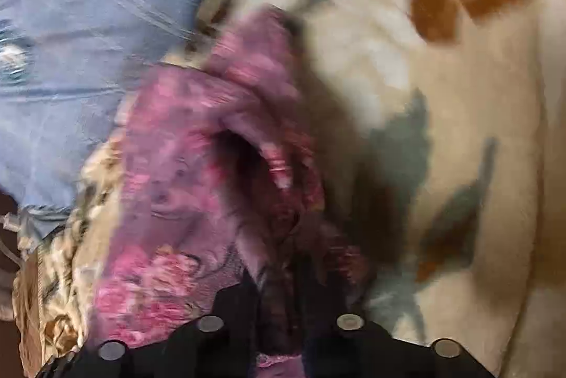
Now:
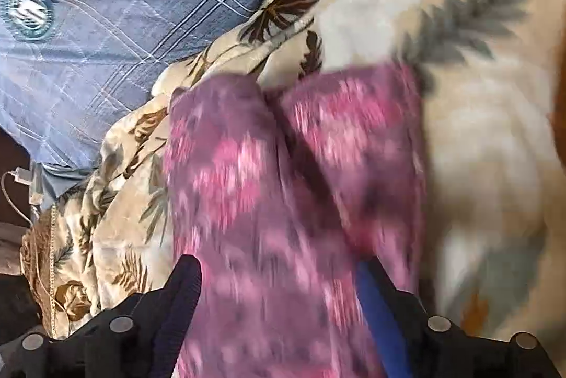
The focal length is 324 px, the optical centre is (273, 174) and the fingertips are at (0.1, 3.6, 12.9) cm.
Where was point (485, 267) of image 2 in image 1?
[374, 148]
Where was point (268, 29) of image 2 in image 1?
[203, 41]
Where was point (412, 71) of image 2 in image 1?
[285, 16]
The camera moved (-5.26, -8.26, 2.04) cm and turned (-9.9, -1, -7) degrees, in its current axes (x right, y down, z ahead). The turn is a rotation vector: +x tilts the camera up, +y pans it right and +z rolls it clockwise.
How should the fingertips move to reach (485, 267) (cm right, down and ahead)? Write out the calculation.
Match in image 1: (374, 148)
Lens distortion: too large to triangulate
Depth by eye ≈ 13.8 cm
Right of the camera ≈ 11.1 cm
Down from the camera ≈ 4.9 cm
From the fingertips = (right, down, depth) − fingertips = (11.1, 4.9, 13.8) − (0.1, 3.6, 12.9) = (11.0, 1.3, 0.9) cm
Would the fingertips close on that exact spot? no
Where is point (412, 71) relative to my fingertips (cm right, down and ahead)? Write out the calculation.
Match in image 1: (285, 16)
Lens distortion: large, but it mostly cancels out here
Corrected for the turn = (285, 16) rotated by (9.9, 1, 7) degrees = (317, -57)
Disparity in y = -57 − 71 = -128 px
Pixels from centre = -57 − 174 = -231 px
Depth = (focal length × move down − pixels from centre × move ahead) ÷ disparity = (324 × (-8.26) − (-231) × 2.04) ÷ (-128) = (-2676.24 − (-471.24)) ÷ (-128) = -2205 ÷ (-128) = 17.2 cm
Right of the camera ≈ 8.2 cm
Down from the camera ≈ -6.1 cm
From the fingertips = (right, down, depth) − fingertips = (8.2, -6.1, 17.2) − (0.1, 3.6, 12.9) = (8.1, -9.7, 4.3) cm
Would the fingertips close on that exact spot? no
